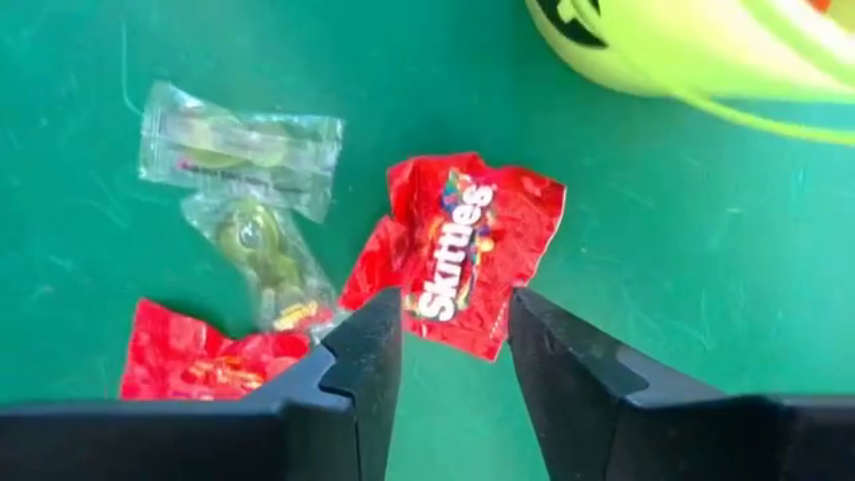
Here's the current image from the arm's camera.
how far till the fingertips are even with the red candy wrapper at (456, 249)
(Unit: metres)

Roughly 0.061 m.

